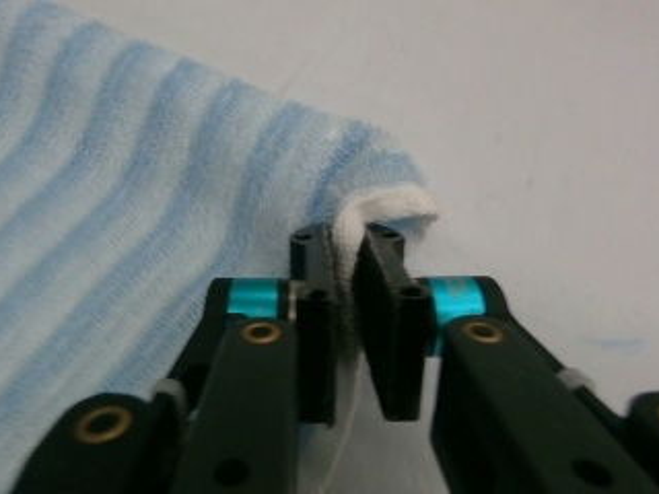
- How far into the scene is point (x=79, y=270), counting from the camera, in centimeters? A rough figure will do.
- about 10 centimeters
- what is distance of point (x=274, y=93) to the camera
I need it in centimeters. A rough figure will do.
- about 15 centimeters
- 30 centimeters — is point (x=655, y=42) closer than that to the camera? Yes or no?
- yes
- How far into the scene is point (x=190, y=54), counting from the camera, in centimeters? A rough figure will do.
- about 16 centimeters
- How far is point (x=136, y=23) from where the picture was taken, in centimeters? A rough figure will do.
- about 17 centimeters
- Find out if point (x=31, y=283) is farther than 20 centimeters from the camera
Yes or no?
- no
